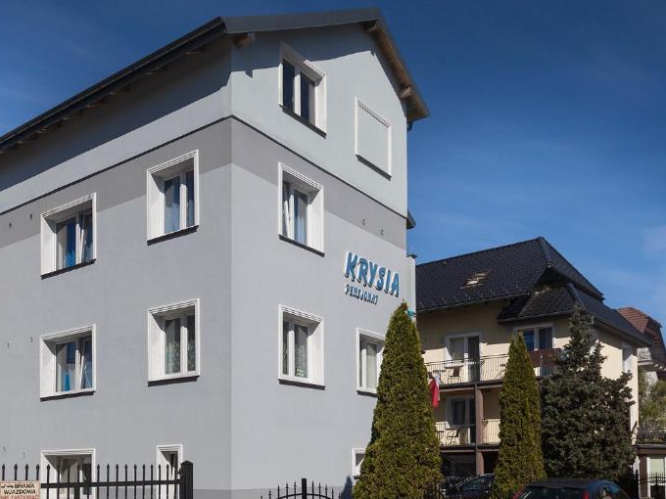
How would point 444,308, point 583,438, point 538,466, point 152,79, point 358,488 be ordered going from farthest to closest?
point 444,308 → point 583,438 → point 538,466 → point 152,79 → point 358,488

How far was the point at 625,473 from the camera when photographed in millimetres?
27635

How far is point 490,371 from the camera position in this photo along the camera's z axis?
36.3m

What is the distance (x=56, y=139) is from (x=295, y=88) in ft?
19.3

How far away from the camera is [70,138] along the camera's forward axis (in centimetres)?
2018

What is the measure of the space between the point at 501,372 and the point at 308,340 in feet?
61.5

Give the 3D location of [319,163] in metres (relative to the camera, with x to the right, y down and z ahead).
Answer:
(-0.29, -1.87, 19.41)

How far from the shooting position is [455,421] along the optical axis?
3750 centimetres

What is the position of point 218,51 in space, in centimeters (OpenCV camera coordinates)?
(-220, -382, 1714)

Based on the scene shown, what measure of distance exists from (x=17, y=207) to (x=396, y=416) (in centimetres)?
1124

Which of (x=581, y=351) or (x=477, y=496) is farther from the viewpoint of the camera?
(x=581, y=351)

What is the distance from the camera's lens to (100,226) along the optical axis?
62.6 feet

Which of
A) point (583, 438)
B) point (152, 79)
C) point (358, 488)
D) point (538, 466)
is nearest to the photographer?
point (358, 488)

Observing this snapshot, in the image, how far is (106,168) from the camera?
19.2m

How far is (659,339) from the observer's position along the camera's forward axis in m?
51.1

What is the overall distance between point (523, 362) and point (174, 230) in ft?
32.1

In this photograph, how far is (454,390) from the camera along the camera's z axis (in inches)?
1442

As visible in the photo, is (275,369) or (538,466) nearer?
(275,369)

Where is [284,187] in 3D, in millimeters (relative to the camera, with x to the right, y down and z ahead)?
(-1026, -1313, 18766)

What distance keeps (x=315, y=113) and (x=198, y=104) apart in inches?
130

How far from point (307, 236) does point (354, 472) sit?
17.2ft

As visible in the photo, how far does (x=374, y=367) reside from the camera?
21070 mm

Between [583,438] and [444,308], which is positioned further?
[444,308]
